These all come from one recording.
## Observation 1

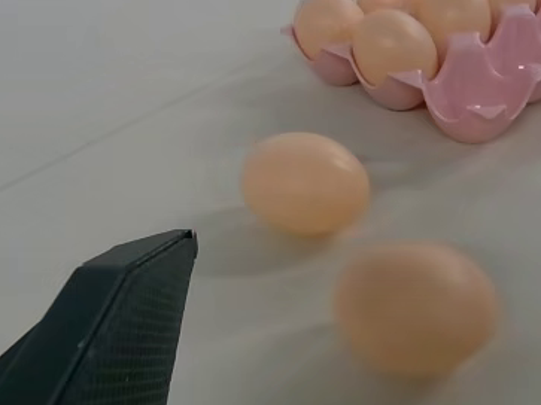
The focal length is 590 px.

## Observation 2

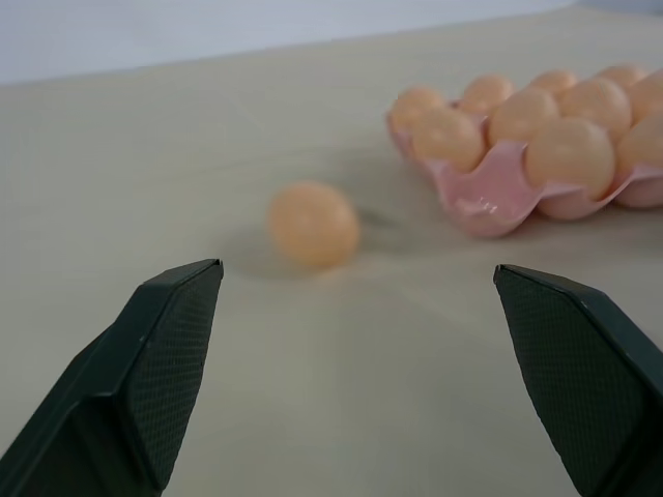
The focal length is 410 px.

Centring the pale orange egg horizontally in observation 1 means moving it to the left.
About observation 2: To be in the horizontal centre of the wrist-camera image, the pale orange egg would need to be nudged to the left.
